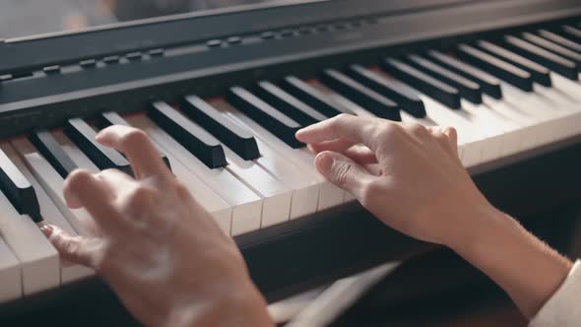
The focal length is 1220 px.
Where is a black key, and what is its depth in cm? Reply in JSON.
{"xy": [361, 95], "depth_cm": 112.0}
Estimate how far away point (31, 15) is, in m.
1.021
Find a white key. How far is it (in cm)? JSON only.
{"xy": [211, 178], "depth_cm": 94.6}
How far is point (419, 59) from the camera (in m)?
1.227
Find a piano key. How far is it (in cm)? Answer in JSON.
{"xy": [187, 180], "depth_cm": 93.9}
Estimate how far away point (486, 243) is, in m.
0.956
